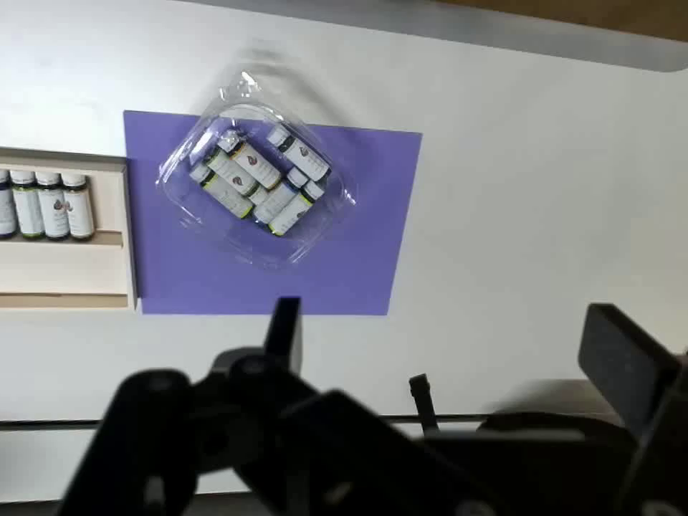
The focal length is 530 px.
The front-to-back separation from the purple mat near 352,272 back to the bag strap near 424,405 is 138 millimeters.
Of the two, the spot at 241,202 and the spot at 678,226, the one nearest the camera is the spot at 241,202.
From where the picture was taken, the spot at 353,325 is about 748 millimeters away.
From the lens, the light-wood tray near 14,266 is about 617 millimeters away.
Straight-line distance, the bag strap near 424,405 to the spot at 199,226: 458 millimeters.
In this image, the depth of the spot at 240,262 is roughly 666 millimeters.
From the viewpoint of this photo, the spot at 448,249 is 709 millimeters away.
The depth of the spot at 172,233 is 632 millimeters.
